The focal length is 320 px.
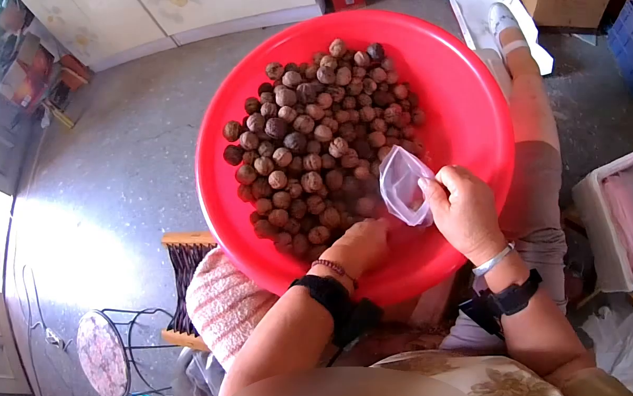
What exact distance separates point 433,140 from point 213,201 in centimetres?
43.4

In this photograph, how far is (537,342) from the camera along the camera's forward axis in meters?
0.297

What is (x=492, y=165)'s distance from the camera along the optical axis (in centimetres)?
42.3

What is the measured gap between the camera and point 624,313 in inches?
17.35

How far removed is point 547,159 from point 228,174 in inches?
22.64

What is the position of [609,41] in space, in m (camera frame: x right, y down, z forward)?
(1.230, -0.639, 0.825)

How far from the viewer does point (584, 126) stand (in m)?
0.824

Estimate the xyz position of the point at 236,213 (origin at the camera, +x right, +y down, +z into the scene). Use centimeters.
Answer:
(-13.5, 2.8, 53.3)

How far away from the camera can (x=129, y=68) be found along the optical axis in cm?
165.2

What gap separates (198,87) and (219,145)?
3.027 ft

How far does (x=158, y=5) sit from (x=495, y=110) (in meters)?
1.440

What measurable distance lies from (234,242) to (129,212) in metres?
1.034

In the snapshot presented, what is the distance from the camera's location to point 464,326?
1.523 ft

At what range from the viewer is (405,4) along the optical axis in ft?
3.866

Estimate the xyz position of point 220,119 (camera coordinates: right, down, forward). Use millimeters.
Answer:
(-182, -141, 572)

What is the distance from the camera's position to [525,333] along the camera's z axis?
311mm

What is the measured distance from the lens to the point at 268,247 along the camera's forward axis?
0.514 meters
